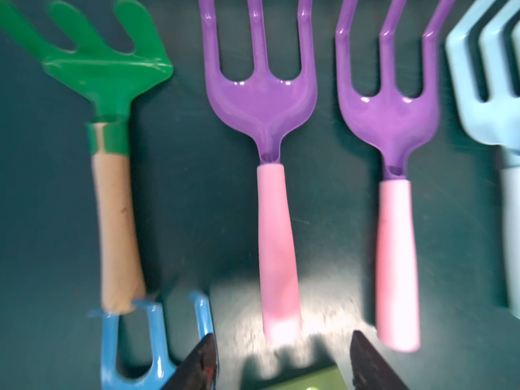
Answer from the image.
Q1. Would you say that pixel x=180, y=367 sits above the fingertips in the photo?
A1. No.

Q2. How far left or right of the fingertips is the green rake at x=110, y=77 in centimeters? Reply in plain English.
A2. 10.3 centimetres to the left, roughly.

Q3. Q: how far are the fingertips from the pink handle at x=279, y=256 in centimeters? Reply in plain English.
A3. Approximately 4.2 centimetres.

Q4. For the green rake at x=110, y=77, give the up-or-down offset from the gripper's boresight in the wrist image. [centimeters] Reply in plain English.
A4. About 9.2 centimetres up.

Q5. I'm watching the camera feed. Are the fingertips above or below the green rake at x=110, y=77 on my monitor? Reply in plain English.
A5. The fingertips appear below the green rake at x=110, y=77 in the photo.

